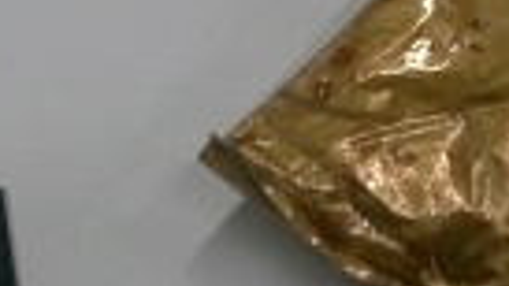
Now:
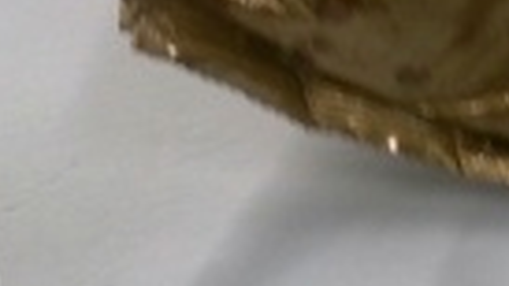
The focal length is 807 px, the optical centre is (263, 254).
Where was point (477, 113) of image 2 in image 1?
moved
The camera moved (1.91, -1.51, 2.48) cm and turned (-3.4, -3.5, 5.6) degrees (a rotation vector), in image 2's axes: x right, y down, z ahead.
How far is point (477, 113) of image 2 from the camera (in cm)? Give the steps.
Match in image 1: it moved, so can't triangulate
Estimated depth ≈ 13.0 cm
